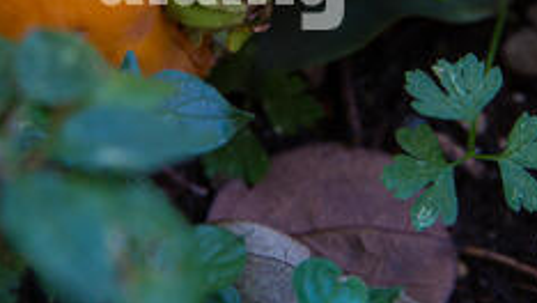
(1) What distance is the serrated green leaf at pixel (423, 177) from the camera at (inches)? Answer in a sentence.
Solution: I'd say 11.2 inches.
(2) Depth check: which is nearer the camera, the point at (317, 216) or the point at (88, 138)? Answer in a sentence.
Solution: The point at (88, 138) is closer to the camera.
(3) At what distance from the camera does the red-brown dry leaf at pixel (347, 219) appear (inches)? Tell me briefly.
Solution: Looks like 12.6 inches.
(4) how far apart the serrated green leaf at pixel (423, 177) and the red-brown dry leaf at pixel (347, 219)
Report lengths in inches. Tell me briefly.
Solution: Best guess: 1.5 inches.
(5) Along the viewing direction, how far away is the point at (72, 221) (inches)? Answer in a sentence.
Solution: Its depth is about 8.0 inches.
